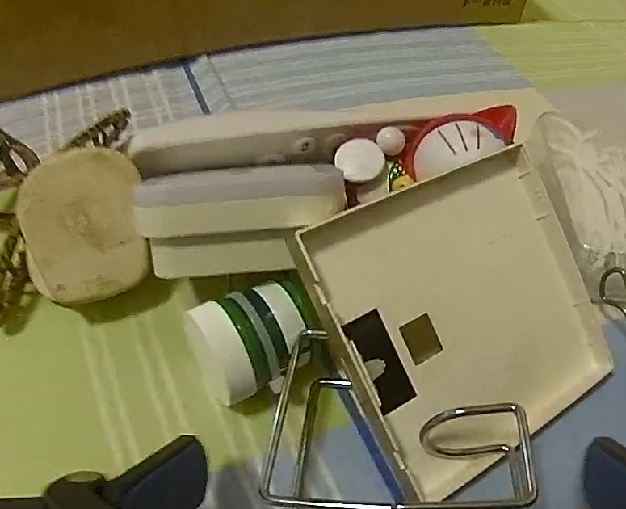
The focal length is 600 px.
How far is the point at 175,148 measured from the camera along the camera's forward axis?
209 millimetres

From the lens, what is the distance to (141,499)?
0.350 ft

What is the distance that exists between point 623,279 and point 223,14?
0.741 ft

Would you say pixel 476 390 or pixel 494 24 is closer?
pixel 476 390

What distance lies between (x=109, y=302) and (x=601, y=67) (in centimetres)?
31.4

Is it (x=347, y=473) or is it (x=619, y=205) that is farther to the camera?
(x=619, y=205)

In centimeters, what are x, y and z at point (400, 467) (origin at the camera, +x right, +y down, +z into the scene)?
(2.3, 5.9, 16.0)

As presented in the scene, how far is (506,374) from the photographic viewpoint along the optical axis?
0.179 meters

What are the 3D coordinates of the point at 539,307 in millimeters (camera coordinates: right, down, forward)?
(74, 17, 189)

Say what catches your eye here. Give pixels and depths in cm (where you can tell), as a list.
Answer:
- white square lid (455, 309): 17.9 cm
- red cat toy (461, 138): 20.3 cm
- braided cord (7, 279)
- green-and-white jar (251, 339): 17.0 cm

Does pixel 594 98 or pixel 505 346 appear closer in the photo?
pixel 505 346

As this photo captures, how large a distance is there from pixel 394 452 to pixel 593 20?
1.192 feet

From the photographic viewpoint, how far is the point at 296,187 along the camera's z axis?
0.555 feet

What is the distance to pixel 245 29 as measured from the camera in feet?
0.991

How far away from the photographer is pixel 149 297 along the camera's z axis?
20.8 centimetres

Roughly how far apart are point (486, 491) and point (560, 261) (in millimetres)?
82

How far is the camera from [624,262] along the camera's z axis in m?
0.199

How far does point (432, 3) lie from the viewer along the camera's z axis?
327mm
